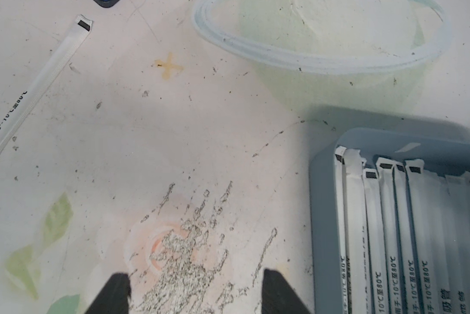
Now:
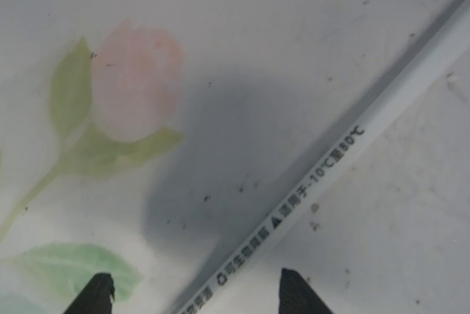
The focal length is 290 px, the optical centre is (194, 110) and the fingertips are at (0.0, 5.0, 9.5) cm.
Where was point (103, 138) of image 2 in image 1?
out of view
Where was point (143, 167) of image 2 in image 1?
out of view
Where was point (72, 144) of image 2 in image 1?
out of view
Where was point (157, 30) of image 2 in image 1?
out of view
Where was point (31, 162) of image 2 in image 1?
out of view
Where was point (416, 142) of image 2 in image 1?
[61, 95]
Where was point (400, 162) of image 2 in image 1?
[55, 106]
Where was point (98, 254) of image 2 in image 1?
out of view
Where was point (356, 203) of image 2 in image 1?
[35, 130]
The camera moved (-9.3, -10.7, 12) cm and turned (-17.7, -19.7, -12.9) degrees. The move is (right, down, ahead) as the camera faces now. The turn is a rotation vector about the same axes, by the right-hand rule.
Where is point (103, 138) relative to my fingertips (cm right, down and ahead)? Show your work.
Same point in image 1: out of view, so can't triangulate
Depth by eye ~ 12.2 cm
Right of the camera = (x - centre x) * depth / focal length = (103 - 194) * 12.2 / 290 = -3.8 cm
Down from the camera = (y - centre y) * depth / focal length = (138 - 110) * 12.2 / 290 = 1.2 cm
From the fingertips = (right, down, depth) - fingertips = (-3.8, 1.2, 12.2) - (0.0, 5.0, 9.5) = (-3.8, -3.8, 2.7) cm
Would closing now pinch that exact spot? no
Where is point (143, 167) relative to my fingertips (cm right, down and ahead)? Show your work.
Same point in image 1: out of view, so can't triangulate
Depth by eye ~ 12.0 cm
Right of the camera ~ -2.1 cm
Down from the camera ~ 2.2 cm
From the fingertips = (right, down, depth) - fingertips = (-2.1, 2.2, 12.0) - (0.0, 5.0, 9.5) = (-2.1, -2.8, 2.5) cm
Would closing now pinch that exact spot? no
